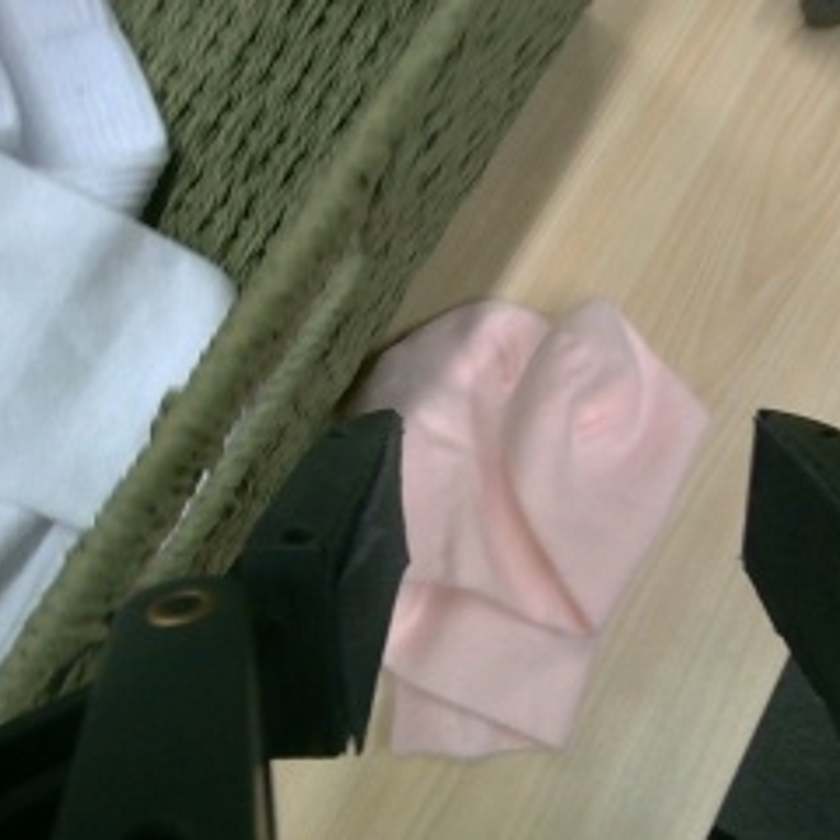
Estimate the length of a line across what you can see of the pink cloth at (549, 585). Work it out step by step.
True size ≈ 13.4 cm
Edges: (524, 308), (564, 737)
Apparent size = sqrt((564 - 524)^2 + (737 - 308)^2) = 431 px
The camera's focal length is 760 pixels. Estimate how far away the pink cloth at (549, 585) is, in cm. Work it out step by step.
Depth = focal length * true size / apparent size = 760 * 13.4 / 431 = 23.6 cm
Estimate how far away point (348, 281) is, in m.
0.166
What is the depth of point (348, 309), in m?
0.177
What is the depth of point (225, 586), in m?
0.071
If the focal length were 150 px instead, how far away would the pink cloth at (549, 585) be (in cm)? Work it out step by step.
Depth = focal length * true size / apparent size = 150 * 13.4 / 431 = 4.7 cm
